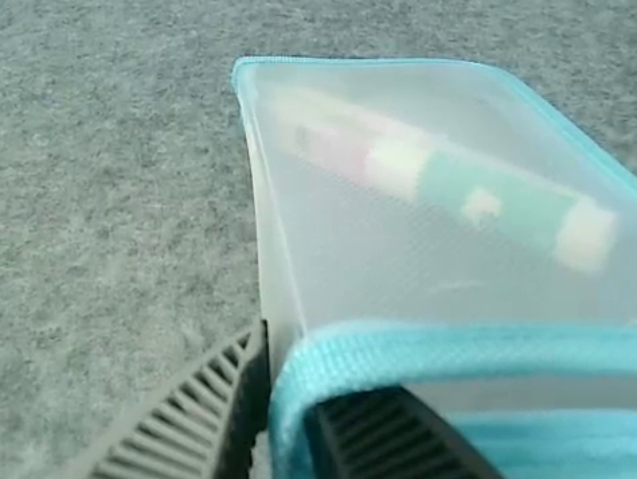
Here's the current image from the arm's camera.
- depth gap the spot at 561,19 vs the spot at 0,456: 130 mm.
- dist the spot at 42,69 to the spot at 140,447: 294 mm.
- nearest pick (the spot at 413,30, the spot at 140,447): The spot at 140,447.
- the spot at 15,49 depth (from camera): 342 mm.
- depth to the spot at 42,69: 330 mm.
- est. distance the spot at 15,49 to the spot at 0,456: 233 mm.
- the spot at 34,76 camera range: 327 mm.
